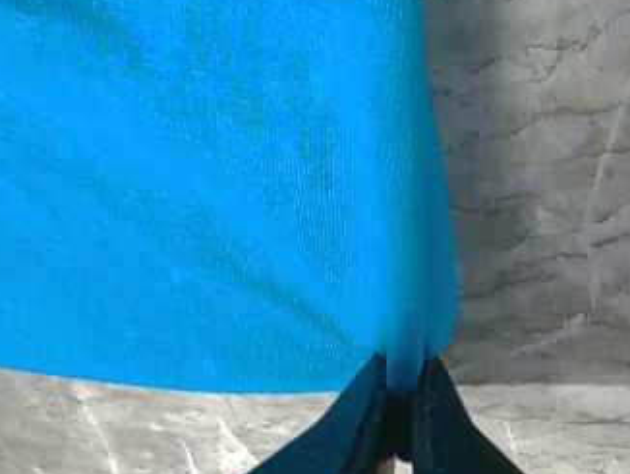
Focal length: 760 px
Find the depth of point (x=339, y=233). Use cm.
12.3 cm.

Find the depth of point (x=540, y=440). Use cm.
15.2 cm.

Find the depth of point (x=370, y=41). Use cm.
9.6 cm.

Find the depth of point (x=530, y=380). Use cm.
13.9 cm.

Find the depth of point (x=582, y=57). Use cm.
9.0 cm.

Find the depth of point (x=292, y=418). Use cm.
18.5 cm.

